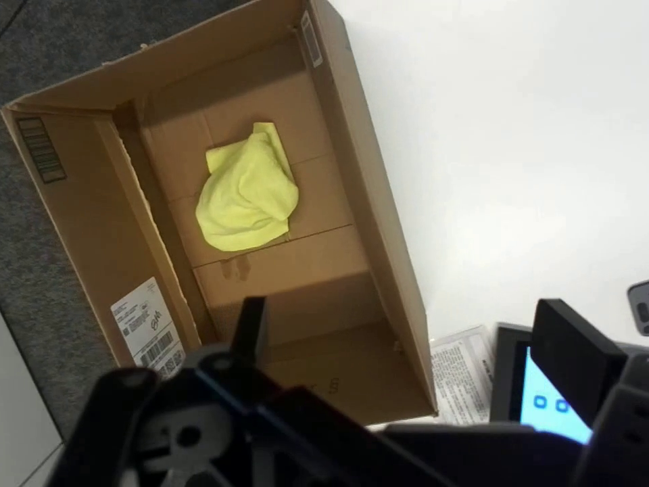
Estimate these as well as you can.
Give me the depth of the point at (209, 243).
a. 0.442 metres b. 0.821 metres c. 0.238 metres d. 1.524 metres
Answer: b.
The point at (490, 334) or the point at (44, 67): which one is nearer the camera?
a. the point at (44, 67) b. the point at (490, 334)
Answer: b.
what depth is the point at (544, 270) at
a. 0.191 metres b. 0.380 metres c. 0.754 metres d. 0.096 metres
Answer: c.
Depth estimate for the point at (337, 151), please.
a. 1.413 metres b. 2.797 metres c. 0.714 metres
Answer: c.
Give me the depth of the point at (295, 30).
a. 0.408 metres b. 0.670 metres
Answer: b.
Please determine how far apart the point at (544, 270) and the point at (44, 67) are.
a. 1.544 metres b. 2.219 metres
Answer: a.
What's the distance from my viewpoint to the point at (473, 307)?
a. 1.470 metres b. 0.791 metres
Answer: b.
